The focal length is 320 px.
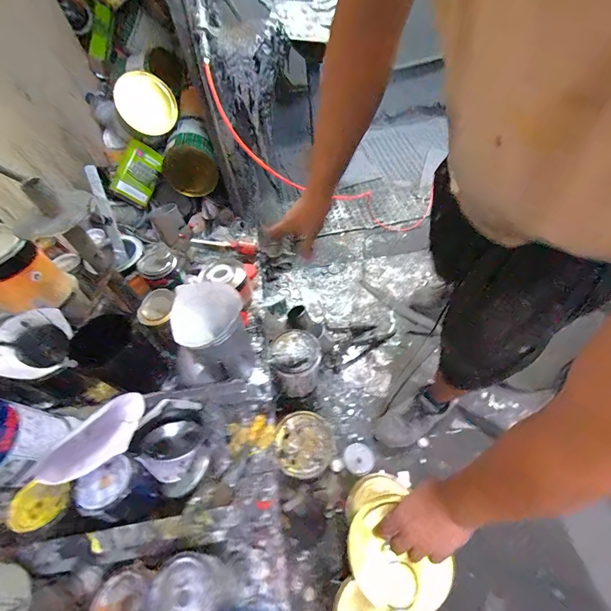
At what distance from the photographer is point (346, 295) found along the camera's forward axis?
1.39 metres

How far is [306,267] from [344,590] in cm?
115.2

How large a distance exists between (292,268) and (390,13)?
109.5 centimetres

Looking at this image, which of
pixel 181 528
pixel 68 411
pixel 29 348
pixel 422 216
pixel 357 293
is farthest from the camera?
pixel 422 216

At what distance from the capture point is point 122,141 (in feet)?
3.81

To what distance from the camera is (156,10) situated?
1149 mm

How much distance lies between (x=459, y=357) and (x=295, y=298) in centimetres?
72.2

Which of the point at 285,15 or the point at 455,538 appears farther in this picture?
the point at 285,15

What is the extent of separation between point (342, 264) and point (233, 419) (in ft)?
3.52

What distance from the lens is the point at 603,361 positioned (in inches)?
12.98

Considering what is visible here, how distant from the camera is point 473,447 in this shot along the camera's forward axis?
1.01 metres

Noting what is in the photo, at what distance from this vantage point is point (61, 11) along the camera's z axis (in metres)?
1.05

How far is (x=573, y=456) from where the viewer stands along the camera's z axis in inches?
12.11

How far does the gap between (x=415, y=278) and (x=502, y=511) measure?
115.4cm

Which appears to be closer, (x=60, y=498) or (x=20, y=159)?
(x=60, y=498)

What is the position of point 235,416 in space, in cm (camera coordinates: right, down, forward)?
(-12.0, 19.0, 54.7)

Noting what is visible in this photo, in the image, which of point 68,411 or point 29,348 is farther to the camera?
point 29,348

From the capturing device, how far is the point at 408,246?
5.063 ft

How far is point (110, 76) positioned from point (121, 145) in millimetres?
238

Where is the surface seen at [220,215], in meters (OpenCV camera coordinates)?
(-0.302, -0.319, 1.126)

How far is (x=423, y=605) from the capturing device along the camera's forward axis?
1.660 ft

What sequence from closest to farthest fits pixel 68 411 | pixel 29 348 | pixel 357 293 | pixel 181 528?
pixel 181 528 < pixel 68 411 < pixel 29 348 < pixel 357 293

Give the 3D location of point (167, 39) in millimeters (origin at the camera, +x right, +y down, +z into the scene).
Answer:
(-519, -999, 1198)
